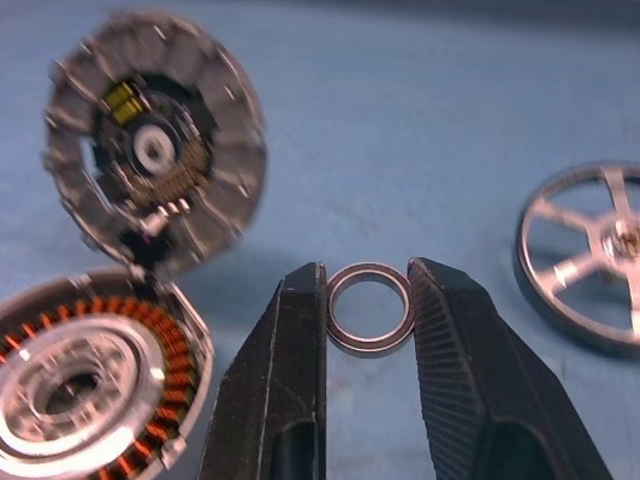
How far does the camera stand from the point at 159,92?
0.16 meters

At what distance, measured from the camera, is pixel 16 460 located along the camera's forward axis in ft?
0.44

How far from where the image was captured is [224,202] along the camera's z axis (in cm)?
16.1

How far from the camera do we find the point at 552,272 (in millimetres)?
188

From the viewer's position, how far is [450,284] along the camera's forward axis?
8.5 cm

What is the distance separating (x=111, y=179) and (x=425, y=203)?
0.479 ft

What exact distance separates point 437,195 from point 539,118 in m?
0.10

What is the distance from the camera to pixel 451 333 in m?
0.07

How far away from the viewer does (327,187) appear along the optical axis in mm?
253

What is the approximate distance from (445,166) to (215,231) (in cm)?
14.6

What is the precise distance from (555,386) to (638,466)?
0.386 ft

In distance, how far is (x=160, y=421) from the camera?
140mm

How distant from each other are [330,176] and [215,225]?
109 mm

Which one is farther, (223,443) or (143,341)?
(143,341)

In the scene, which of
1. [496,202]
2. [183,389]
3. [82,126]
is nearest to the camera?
[183,389]

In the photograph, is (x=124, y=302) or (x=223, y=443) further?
(x=124, y=302)

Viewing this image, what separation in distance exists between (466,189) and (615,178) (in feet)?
0.22

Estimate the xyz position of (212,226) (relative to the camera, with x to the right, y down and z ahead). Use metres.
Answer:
(-0.037, -0.004, 0.163)

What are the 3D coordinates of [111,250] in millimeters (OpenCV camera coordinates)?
(-78, 4, 176)

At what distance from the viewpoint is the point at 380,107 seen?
0.998ft

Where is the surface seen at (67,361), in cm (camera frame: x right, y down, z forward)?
(-8.3, 4.0, 15.5)

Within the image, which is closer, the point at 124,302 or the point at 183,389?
the point at 183,389

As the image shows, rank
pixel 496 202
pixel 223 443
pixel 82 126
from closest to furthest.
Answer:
1. pixel 223 443
2. pixel 82 126
3. pixel 496 202
